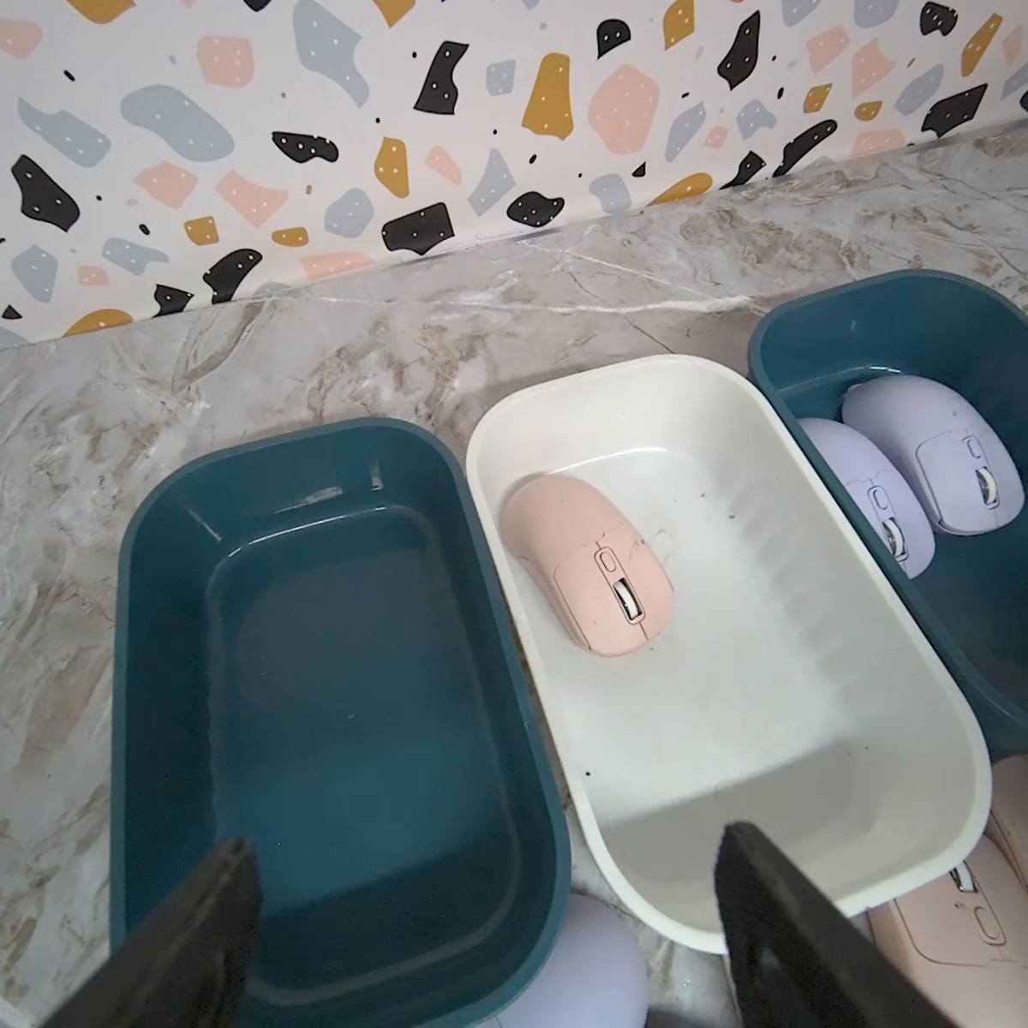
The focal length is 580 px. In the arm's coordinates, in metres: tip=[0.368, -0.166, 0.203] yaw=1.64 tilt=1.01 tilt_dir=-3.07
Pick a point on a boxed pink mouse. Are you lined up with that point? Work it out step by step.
Boxed pink mouse: at (591, 565)
Spot straight below the gripper: (482, 887)
Offset right in the image ≈ 0.056 m
Offset up in the image ≈ 0.130 m
Image right, in the arm's axes = (cos(yaw), sin(yaw)) = (cos(1.64), sin(1.64)) = (-0.069, 0.998)
Image up, in the arm's axes = (-sin(yaw), cos(yaw)) = (-0.998, -0.069)
Move = offset right × image right + offset up × image up = 0.056 × (-0.069, 0.998) + 0.130 × (-0.998, -0.069) = (-0.134, 0.047) m
Target = tip + move = (0.368, -0.166) + (-0.134, 0.047) = (0.234, -0.119) m
Distance to move = √((-0.134)² + 0.047²) = 0.142 m
Lined up (within 0.02 m)? 0.142 ≥ 0.02, so no
